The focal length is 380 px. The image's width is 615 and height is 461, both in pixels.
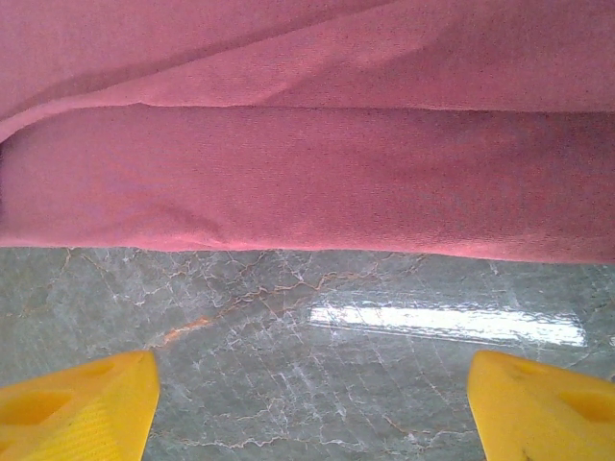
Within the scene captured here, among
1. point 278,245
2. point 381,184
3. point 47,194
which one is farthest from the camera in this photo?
point 47,194

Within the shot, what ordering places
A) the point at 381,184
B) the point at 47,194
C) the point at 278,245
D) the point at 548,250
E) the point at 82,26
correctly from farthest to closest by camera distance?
the point at 47,194
the point at 82,26
the point at 278,245
the point at 381,184
the point at 548,250

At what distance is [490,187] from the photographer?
0.408ft

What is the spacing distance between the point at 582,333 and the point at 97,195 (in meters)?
0.241

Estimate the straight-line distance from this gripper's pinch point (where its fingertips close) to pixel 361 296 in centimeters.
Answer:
7.4

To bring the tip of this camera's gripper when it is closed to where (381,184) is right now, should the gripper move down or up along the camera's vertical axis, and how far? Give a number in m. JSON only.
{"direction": "up", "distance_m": 0.051}

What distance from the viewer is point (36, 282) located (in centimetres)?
31.4

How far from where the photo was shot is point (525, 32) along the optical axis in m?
0.108

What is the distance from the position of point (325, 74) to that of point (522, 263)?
0.320ft

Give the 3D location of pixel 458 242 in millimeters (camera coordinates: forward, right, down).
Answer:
(130, 51, 5)

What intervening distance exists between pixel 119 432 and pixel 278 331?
0.120 metres

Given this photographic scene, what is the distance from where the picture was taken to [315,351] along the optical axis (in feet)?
0.611

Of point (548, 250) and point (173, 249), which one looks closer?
point (548, 250)

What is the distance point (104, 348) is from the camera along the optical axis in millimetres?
291

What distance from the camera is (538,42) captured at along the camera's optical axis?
0.107 meters

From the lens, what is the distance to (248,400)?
0.224m

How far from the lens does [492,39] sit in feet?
0.369

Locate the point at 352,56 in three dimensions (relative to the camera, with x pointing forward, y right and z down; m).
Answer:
(0.133, 0.014, -0.061)

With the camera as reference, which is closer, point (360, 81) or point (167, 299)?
point (360, 81)

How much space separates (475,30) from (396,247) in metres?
0.076

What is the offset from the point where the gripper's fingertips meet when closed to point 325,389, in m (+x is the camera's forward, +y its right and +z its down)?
(0.097, 0.007, 0.047)

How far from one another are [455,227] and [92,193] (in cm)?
20.0

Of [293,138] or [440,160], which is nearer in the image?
[440,160]

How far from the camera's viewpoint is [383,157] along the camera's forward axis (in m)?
0.140

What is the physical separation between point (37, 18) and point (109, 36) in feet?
0.192

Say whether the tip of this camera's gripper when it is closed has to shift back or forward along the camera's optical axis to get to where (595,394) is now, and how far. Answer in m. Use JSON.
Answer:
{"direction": "back", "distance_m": 0.023}

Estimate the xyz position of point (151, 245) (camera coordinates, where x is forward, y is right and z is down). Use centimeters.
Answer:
(20.6, -8.8, 1.0)
